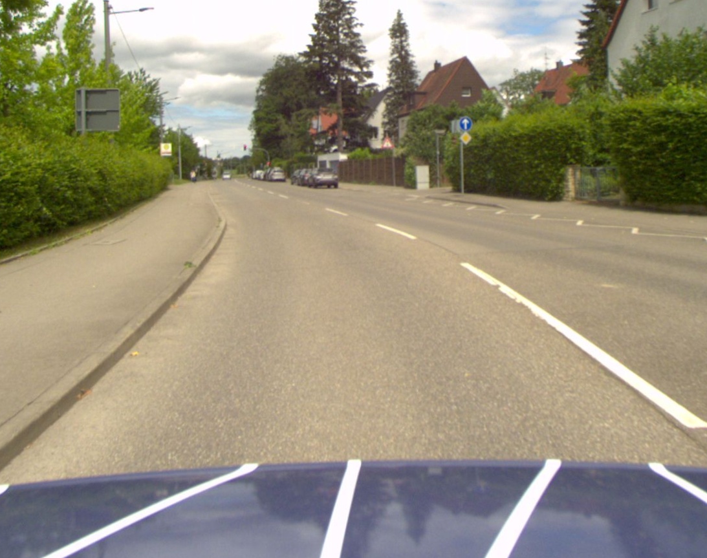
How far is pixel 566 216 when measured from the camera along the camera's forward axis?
695 inches

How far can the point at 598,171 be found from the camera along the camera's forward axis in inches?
828

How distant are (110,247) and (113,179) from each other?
5318 mm

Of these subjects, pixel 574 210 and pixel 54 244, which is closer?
pixel 54 244

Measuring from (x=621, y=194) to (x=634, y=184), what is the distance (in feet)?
13.7

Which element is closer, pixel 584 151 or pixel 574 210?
pixel 574 210

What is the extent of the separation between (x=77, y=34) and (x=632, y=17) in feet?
80.5

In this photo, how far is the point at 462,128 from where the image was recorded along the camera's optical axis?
23993 mm

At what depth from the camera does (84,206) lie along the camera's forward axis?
569 inches

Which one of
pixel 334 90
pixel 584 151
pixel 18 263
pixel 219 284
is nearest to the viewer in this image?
pixel 219 284

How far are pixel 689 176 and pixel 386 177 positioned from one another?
1051 inches

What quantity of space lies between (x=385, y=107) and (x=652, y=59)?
5623cm

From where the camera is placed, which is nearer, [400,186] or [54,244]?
[54,244]

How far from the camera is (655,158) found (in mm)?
15706

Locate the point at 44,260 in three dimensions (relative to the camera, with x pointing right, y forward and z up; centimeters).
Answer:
(-532, 1030, 36)

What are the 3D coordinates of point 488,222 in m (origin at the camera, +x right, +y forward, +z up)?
(3.74, 16.12, 1.61)

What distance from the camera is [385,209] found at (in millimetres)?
20434

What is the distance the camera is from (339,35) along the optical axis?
66.5m

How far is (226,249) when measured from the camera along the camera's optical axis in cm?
1214

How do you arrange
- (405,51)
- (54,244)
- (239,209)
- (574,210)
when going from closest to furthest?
(54,244) → (574,210) → (239,209) → (405,51)

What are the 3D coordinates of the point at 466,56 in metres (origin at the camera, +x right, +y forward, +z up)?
(10.82, 53.20, 21.13)

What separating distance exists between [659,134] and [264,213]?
12.4 metres

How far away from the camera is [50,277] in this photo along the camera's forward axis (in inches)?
349
